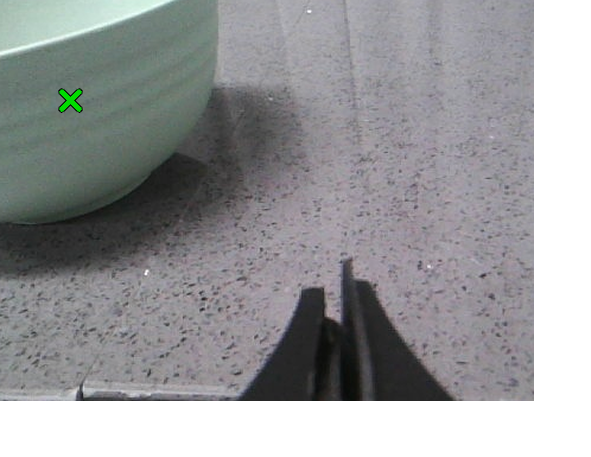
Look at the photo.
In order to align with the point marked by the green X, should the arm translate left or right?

left

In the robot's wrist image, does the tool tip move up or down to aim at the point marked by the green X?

up

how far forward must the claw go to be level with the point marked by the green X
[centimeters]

10.8

